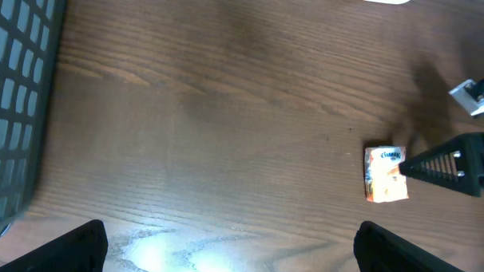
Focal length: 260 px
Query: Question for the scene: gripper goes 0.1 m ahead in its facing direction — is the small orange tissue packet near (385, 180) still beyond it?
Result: yes
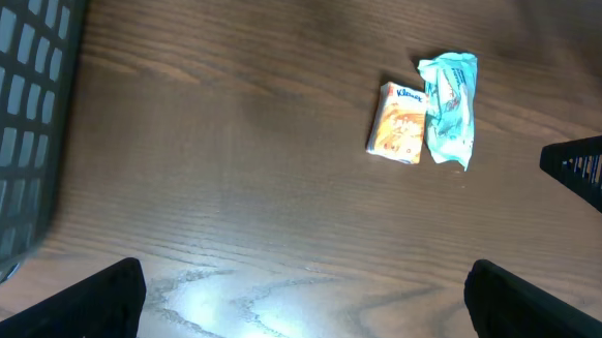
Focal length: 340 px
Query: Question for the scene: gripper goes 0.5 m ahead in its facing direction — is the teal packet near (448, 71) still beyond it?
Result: no
